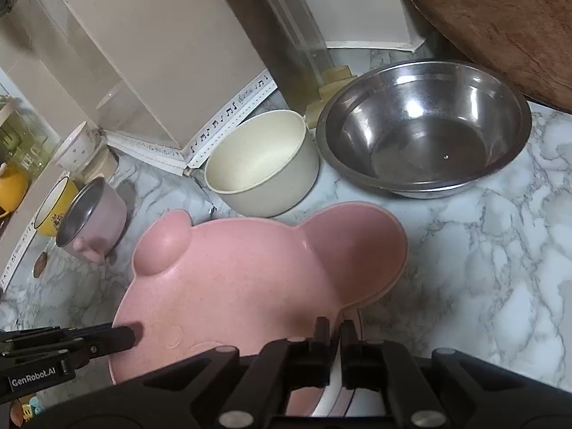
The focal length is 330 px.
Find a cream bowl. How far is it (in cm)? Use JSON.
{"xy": [264, 164], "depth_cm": 35.1}
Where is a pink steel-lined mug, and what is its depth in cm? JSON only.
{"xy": [93, 219], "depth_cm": 34.3}
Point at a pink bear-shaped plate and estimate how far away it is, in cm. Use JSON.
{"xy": [236, 285], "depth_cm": 24.4}
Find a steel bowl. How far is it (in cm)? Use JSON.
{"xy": [424, 127], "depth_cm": 30.9}
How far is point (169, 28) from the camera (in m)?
0.234
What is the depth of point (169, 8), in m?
0.221
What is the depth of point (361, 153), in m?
0.300
